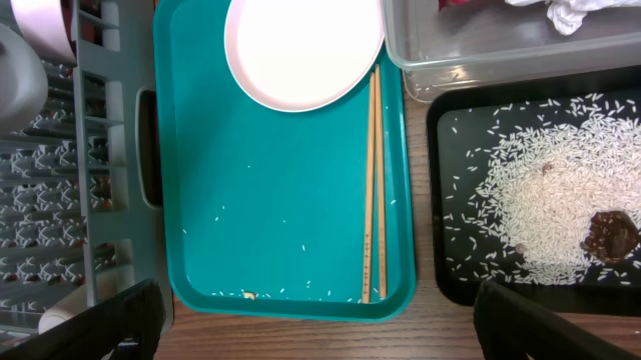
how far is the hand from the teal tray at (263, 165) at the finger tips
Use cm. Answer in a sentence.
The gap is 29.6 cm.
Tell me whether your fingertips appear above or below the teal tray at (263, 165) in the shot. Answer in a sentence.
In the shot, the fingertips are below the teal tray at (263, 165).
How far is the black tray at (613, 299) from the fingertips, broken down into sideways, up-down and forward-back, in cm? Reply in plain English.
24.5 cm to the right, 13.2 cm down and 13.2 cm forward, gripper frame.
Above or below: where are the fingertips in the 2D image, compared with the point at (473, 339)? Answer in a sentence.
The fingertips appear above the point at (473, 339) in the 2D image.
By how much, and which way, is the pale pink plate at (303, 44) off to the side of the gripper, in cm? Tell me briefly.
About 1.8 cm to the left, I think.
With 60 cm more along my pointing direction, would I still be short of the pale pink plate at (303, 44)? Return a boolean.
false
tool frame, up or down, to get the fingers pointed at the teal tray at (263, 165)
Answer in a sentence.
For pointing at the teal tray at (263, 165), the required vertical shift in the gripper's frame is down.
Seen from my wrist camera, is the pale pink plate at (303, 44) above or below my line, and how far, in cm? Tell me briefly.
Approximately 5.8 cm up.
